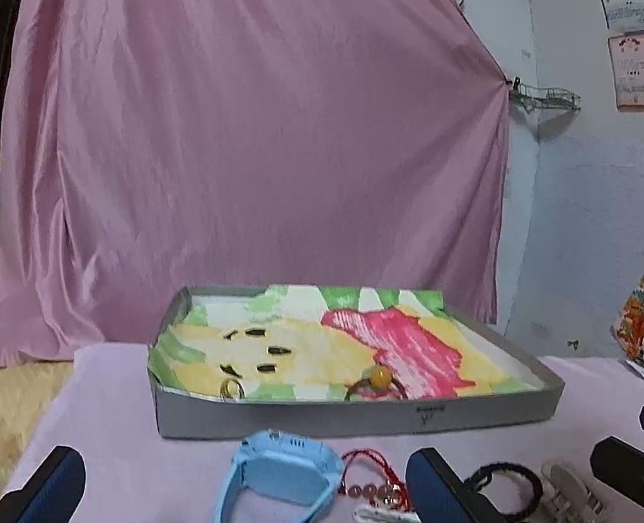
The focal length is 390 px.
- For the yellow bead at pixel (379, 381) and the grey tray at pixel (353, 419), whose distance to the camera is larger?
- The yellow bead
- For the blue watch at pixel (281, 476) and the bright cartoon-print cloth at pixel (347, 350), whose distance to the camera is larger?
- The bright cartoon-print cloth
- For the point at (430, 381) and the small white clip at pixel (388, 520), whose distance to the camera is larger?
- The point at (430, 381)
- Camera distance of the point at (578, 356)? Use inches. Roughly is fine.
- 43 in
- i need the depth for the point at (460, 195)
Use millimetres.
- 1184 mm
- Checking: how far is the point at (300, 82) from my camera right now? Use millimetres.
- 1039 mm
